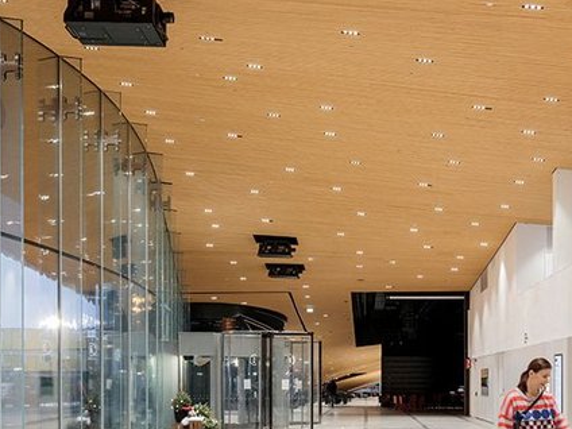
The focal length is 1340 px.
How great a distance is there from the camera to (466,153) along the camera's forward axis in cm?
2607

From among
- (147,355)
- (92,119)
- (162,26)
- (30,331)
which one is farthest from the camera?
(147,355)

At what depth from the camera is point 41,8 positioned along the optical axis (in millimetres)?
17960

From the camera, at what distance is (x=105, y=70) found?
22046mm

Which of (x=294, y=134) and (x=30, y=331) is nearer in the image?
(x=30, y=331)

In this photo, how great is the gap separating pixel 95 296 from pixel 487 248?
2173 cm

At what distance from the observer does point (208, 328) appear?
201 ft

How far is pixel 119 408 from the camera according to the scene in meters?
26.3

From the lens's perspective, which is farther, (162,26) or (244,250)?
(244,250)

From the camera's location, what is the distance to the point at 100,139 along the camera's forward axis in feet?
80.5

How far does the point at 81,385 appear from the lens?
2276 cm

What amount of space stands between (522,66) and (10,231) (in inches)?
301

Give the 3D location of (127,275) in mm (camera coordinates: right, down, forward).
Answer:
(-3258, 1263, 27641)

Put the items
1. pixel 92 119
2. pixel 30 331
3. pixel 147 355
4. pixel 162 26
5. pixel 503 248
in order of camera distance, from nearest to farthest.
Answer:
pixel 162 26
pixel 30 331
pixel 92 119
pixel 147 355
pixel 503 248

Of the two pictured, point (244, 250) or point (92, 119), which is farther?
point (244, 250)

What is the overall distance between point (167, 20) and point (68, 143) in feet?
24.6

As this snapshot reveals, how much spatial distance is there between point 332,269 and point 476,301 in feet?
22.0

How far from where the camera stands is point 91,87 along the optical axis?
77.7ft

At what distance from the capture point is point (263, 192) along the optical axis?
33.6m

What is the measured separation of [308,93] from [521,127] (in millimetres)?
4175

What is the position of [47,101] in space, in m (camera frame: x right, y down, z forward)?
(-3.77, -1.79, 21.34)

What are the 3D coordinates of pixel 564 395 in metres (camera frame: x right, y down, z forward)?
(5.73, 3.73, 27.34)

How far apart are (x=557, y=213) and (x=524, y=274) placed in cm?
863
